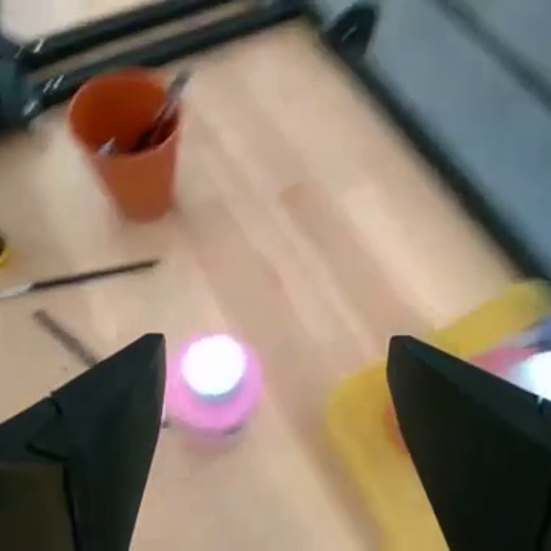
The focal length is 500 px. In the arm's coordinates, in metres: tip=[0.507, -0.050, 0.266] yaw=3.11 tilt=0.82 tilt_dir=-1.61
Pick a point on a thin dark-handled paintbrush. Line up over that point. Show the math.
Thin dark-handled paintbrush: pixel (71, 280)
Going straight down, the gripper lands at: (247, 467)
Error right in the picture ≈ -0.146 m
Error up in the picture ≈ 0.143 m
Picture right, in the arm's axes = (cos(yaw), sin(yaw)) = (cos(3.11), sin(3.11)) = (-1.000, 0.032)
Picture up, in the arm's axes = (-sin(yaw), cos(yaw)) = (-0.032, -1.000)
Move = error right × picture right + error up × picture up = -0.146 × (-1.000, 0.032) + 0.143 × (-0.032, -1.000) = (0.141, -0.148) m
Goal = tip + move = (0.507, -0.050) + (0.141, -0.148) = (0.648, -0.198) m
Length of the move = √(0.141² + (-0.148)²) = 0.204 m
Lined up to begin with (within 0.02 m)? 0.204 ≥ 0.02, so no
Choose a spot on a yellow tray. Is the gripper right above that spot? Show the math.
Yellow tray: pixel (377, 459)
Going straight down, the gripper lands at: (247, 467)
Error right in the picture ≈ 0.096 m
Error up in the picture ≈ 0.005 m
Picture right, in the arm's axes = (cos(yaw), sin(yaw)) = (cos(3.11), sin(3.11)) = (-1.000, 0.032)
Picture up, in the arm's axes = (-sin(yaw), cos(yaw)) = (-0.032, -1.000)
Move = error right × picture right + error up × picture up = 0.096 × (-1.000, 0.032) + 0.005 × (-0.032, -1.000) = (-0.096, -0.002) m
Goal = tip + move = (0.507, -0.050) + (-0.096, -0.002) = (0.411, -0.052) m
Length of the move = √((-0.096)² + (-0.002)²) = 0.096 m
Lined up (within 0.02 m)? 0.096 ≥ 0.02, so no
